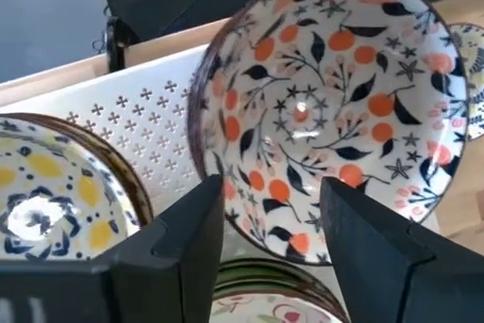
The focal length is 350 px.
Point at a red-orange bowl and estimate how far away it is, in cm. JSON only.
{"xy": [331, 111], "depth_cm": 18.6}
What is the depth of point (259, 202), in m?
0.17
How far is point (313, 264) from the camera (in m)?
0.15
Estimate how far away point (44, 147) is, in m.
0.17
